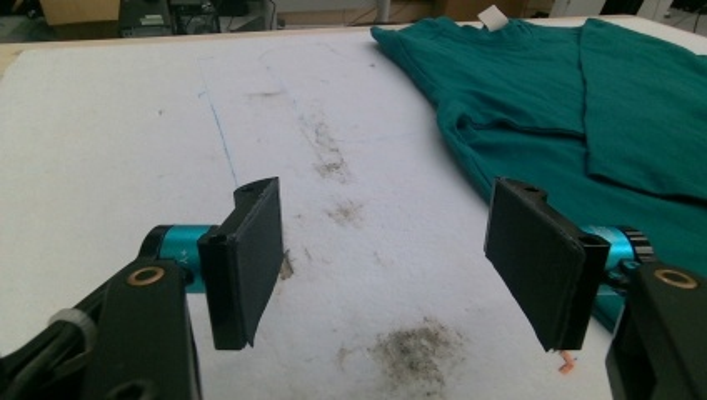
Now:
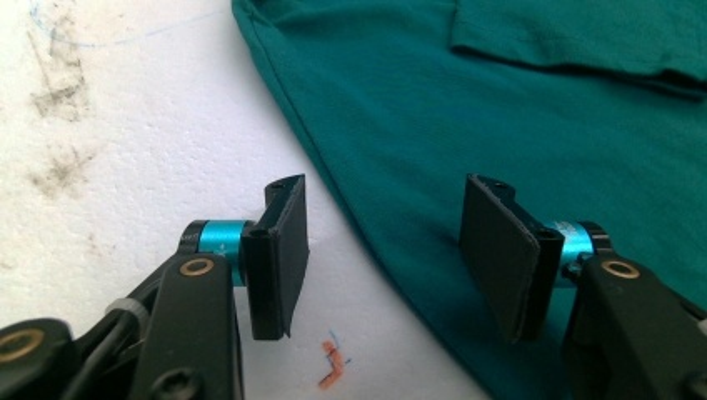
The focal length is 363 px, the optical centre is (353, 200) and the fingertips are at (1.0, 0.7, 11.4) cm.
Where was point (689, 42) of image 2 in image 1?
out of view
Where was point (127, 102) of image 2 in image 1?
[375, 177]
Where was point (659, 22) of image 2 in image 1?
out of view
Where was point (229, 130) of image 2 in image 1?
[448, 203]
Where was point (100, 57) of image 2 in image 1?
[350, 148]
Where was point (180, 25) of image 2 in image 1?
[396, 137]
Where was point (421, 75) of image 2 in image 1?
[572, 190]
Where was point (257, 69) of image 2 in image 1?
[461, 169]
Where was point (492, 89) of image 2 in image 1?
[627, 204]
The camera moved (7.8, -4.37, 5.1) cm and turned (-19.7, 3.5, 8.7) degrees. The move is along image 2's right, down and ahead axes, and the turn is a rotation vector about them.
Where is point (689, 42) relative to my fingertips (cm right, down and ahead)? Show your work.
Same point in image 1: out of view, so can't triangulate
Depth ≈ 15.6 cm
Right of the camera = (x − centre x) × depth ÷ focal length = (689 − 353) × 15.6 ÷ 363 = 14.4 cm
Down from the camera = (y − centre y) × depth ÷ focal length = (42 − 200) × 15.6 ÷ 363 = -6.8 cm
Offset = (right, down, depth) − fingertips = (14.4, -6.8, 15.6) − (1.0, 0.7, 11.4) = (13.4, -7.5, 4.2) cm
Would closing now pinch that exact spot? no
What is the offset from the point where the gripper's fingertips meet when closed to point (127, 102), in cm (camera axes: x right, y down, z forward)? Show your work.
Same point in image 1: (375, 177)
Lens distortion: small
With the camera's turn undone = (375, 177) rotated by (19.7, -3.5, -8.7) degrees = (339, 42)
Shift in x = 339 − 127 = 212 px
Pixels from centre = 339 − 353 = -14 px
Depth = (focal length × move right − pixels from centre × move ahead) ÷ shift = (363 × 7.8 − (-14) × 5.1) ÷ 212 = (2831.4 − (-71.4)) ÷ 212 = 2902.8 ÷ 212 = 13.7 cm
Right of the camera = (x − centre x) × depth ÷ focal length = (127 − 353) × 13.7 ÷ 363 = -8.5 cm
Down from the camera = (y − centre y) × depth ÷ focal length = (102 − 200) × 13.7 ÷ 363 = -3.7 cm
Offset = (right, down, depth) − fingertips = (-8.5, -3.7, 13.7) − (1.0, 0.7, 11.4) = (-9.5, -4.4, 2.3) cm
Would closing now pinch that exact spot? no
